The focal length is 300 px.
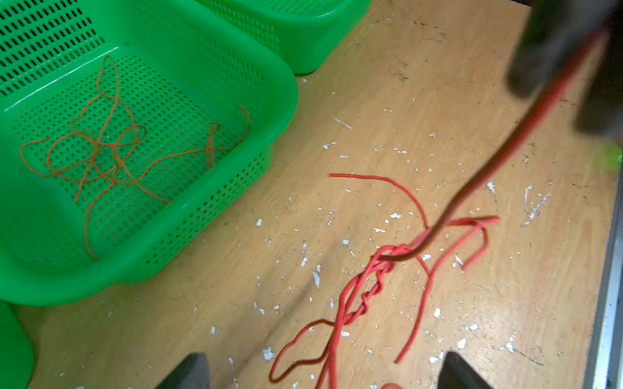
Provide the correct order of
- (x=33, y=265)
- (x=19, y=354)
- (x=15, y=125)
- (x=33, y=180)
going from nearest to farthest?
(x=33, y=265) → (x=19, y=354) → (x=33, y=180) → (x=15, y=125)

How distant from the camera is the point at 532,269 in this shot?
0.933 feet

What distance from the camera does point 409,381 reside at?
0.241 metres

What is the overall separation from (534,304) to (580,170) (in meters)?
0.178

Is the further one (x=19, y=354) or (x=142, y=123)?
(x=142, y=123)

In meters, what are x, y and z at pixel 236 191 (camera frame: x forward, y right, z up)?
(0.298, -0.073, 0.002)

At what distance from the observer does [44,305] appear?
0.181 metres

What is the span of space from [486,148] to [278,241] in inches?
10.66

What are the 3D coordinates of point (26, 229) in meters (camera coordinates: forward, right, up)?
(0.246, -0.229, -0.026)

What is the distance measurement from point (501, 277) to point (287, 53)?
1.084ft

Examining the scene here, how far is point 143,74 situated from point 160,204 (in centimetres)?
20.0

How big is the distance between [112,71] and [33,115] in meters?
0.105

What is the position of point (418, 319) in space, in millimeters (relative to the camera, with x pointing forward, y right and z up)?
(263, 97, -106)

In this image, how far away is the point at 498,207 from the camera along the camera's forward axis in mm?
318

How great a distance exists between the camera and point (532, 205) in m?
0.319

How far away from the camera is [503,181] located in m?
0.333

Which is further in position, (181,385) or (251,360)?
(251,360)

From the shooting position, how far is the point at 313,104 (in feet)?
1.288

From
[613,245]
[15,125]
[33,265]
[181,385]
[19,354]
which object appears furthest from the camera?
[15,125]

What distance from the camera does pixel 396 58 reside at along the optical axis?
0.436 metres

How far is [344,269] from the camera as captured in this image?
11.31 inches

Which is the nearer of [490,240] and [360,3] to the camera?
[490,240]

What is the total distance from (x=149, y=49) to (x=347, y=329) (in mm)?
429
